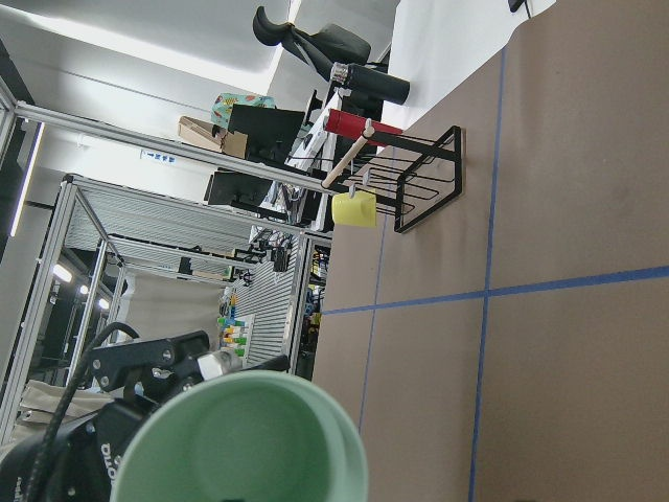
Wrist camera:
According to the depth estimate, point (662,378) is 16.4 in from the camera.
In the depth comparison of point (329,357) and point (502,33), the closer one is point (502,33).
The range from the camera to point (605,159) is 20.7 in.
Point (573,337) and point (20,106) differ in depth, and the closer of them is point (573,337).
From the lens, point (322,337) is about 54.7 in away.
